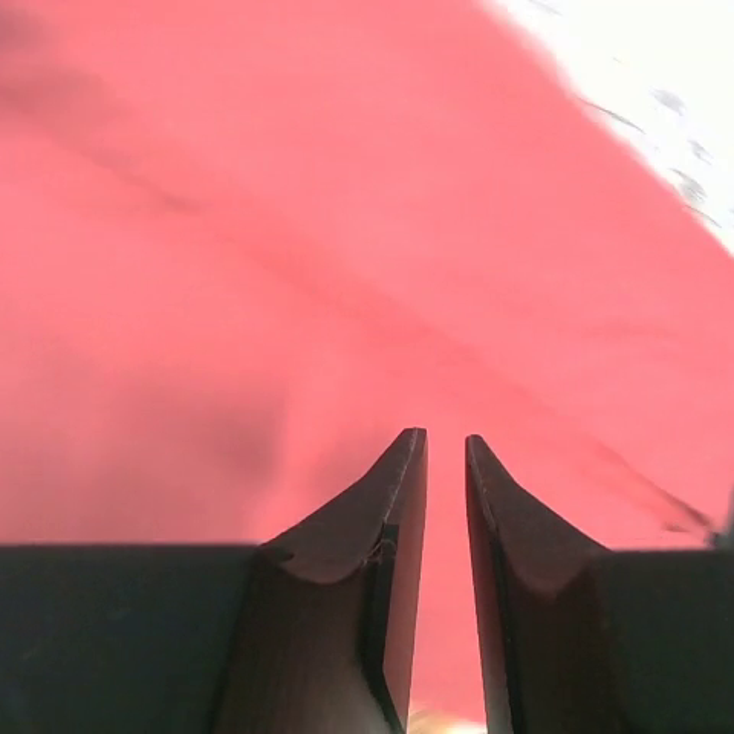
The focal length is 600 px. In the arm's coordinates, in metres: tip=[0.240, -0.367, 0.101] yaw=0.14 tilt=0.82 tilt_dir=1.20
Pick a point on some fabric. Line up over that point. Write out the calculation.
Fabric: at (280, 233)
Going straight down, the gripper lands at: (337, 382)
Error right in the picture ≈ -0.019 m
Error up in the picture ≈ 0.053 m
Picture right, in the arm's axes = (cos(yaw), sin(yaw)) = (cos(0.14), sin(0.14)) = (0.990, 0.140)
Picture up, in the arm's axes = (-sin(yaw), cos(yaw)) = (-0.140, 0.990)
Move = error right × picture right + error up × picture up = -0.019 × (0.990, 0.140) + 0.053 × (-0.140, 0.990) = (-0.026, 0.050) m
Target = tip + move = (0.240, -0.367) + (-0.026, 0.050) = (0.214, -0.317) m
Distance to move = √((-0.026)² + 0.050²) = 0.056 m
Lined up to begin with (within 0.02 m)? 0.056 ≥ 0.02, so no
